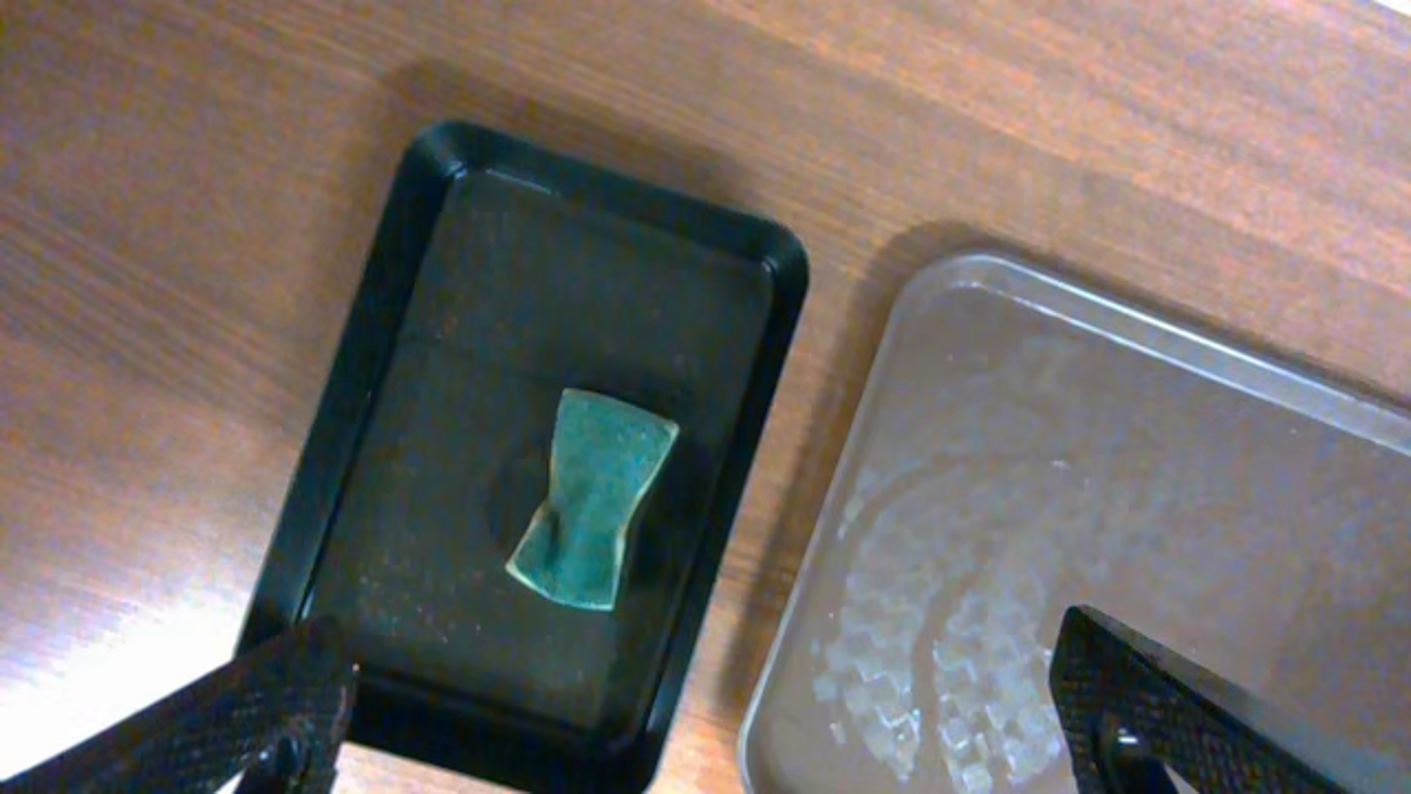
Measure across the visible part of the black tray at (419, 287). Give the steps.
Physical span: about 19.6 cm
Edge pixels: (320, 403), (727, 535)
Apparent span = sqrt((727 - 320)^2 + (535 - 403)^2) = 428 px
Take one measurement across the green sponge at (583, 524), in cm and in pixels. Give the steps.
Physical span: about 9.4 cm
Edge pixels: (557, 604), (624, 403)
Apparent span = sqrt((624 - 557)^2 + (604 - 403)^2) = 212 px
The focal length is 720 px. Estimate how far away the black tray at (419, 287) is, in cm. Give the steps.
Distance from the camera = focal length * physical span / apparent span = 720 * 19.6 / 428 = 33.0 cm
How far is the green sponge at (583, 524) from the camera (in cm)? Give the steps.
Distance from the camera = focal length * physical span / apparent span = 720 * 9.4 / 212 = 31.9 cm
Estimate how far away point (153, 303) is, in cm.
34.2
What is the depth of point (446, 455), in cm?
34.7
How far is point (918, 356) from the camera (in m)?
0.364
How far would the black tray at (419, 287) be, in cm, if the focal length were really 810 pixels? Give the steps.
Distance from the camera = focal length * physical span / apparent span = 810 * 19.6 / 428 = 37.1 cm
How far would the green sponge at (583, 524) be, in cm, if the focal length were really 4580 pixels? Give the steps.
Distance from the camera = focal length * physical span / apparent span = 4580 * 9.4 / 212 = 203.1 cm
